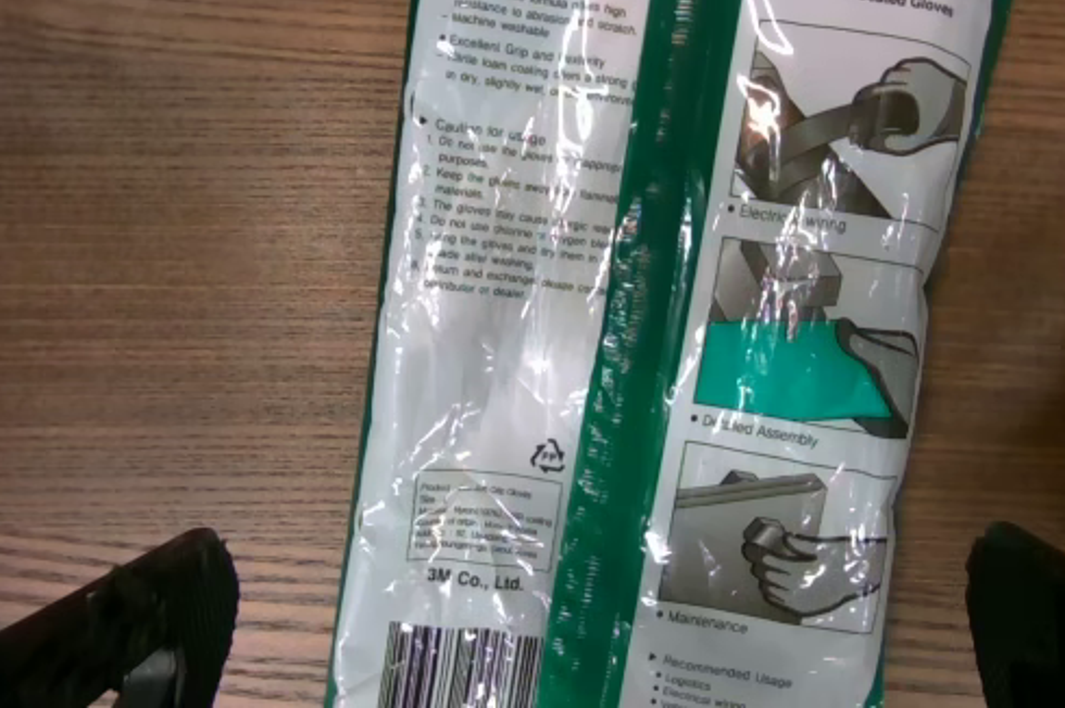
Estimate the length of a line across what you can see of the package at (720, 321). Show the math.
Actual span ≈ 12.3 cm
Endpoints: (382, 280), (924, 346)
Span in the image = √((924 - 382)² + (346 - 280)²) = 546 px
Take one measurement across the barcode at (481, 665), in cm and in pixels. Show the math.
Actual span ≈ 3.6 cm
Endpoints: (385, 665), (537, 665)
Span in the image = 537 - 385 = 152 px
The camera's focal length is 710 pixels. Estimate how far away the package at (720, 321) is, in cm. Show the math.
Depth = focal length · actual span / span in the image = 710 · 12.3 / 546 = 16.0 cm
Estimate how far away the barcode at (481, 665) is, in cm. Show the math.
Depth = focal length · actual span / span in the image = 710 · 3.6 / 152 = 16.8 cm
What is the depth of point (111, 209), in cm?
17.1
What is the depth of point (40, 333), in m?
0.174
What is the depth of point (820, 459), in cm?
16.0
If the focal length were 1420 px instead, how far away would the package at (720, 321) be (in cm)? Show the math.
Depth = focal length · actual span / span in the image = 1420 · 12.3 / 546 = 32.0 cm
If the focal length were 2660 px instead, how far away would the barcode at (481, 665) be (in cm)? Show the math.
Depth = focal length · actual span / span in the image = 2660 · 3.6 / 152 = 63.0 cm
